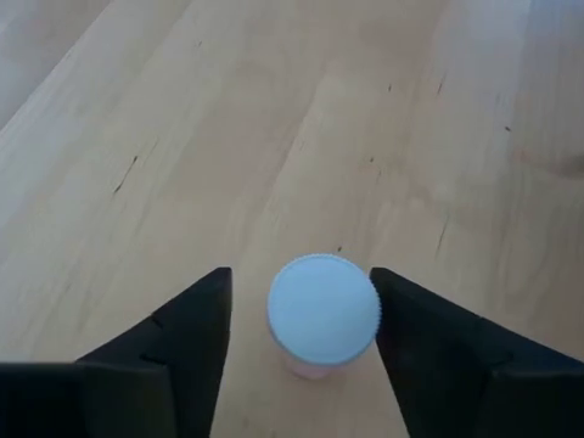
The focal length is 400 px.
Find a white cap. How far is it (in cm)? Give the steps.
Location: (324, 298)
Edge pixels: (268, 310), (380, 310)
Size in the image = 380 - 268 = 112 px
Real size ~ 2.7 cm
Distance from the camera = focal length * real size / size in the image = 400 * 2.7 / 112 = 9.6 cm
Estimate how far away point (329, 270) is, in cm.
9.9
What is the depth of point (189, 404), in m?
0.07
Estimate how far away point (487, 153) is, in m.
0.18
